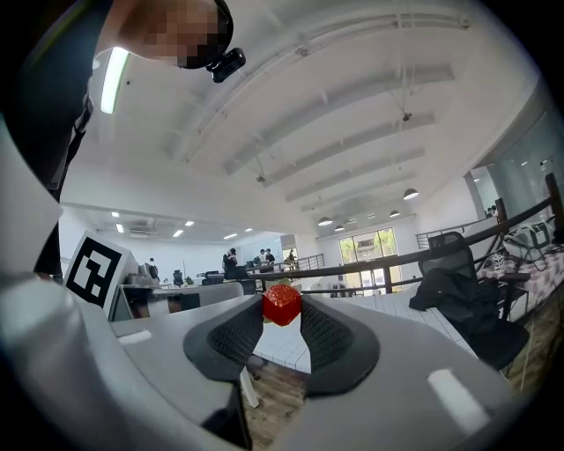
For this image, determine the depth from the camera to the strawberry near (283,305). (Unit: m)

Roughly 0.10 meters

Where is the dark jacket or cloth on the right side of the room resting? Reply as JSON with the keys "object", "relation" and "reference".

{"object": "dark jacket or cloth", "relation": "on", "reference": "black office chair"}

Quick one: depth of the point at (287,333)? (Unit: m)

Roughly 0.62 meters

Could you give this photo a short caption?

Gripper at work in a bright, white-ceilinged office

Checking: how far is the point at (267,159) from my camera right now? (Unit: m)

Roughly 3.30 meters

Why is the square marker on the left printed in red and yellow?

It isn't; the marker is black and white.

